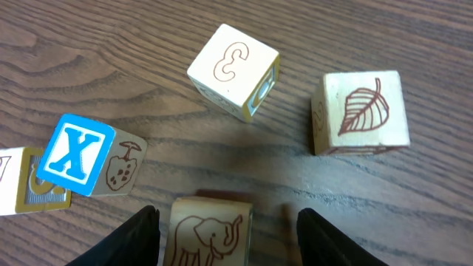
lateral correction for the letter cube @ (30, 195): Left
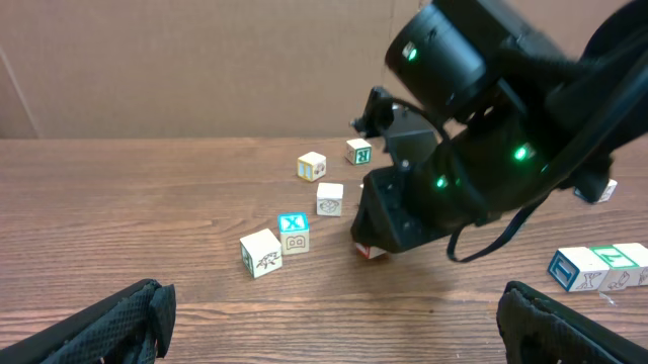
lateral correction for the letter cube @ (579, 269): Right
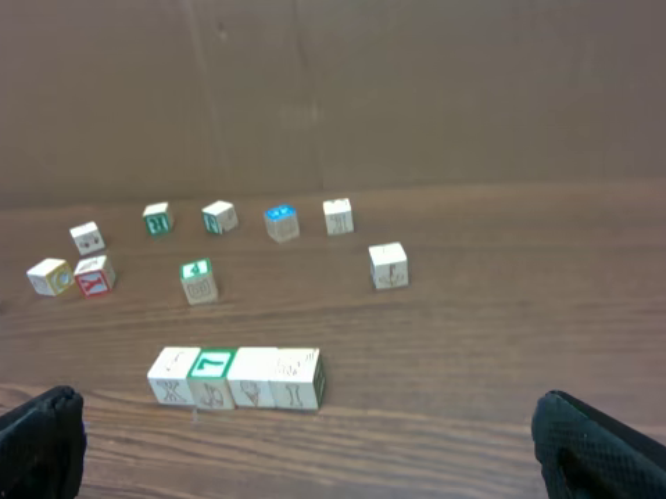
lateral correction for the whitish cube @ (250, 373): Left
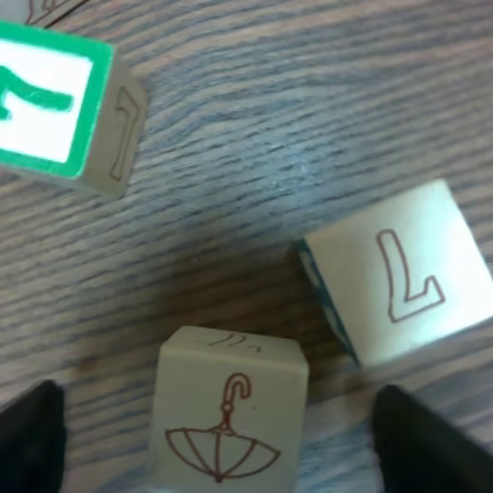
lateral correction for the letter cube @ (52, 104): Left
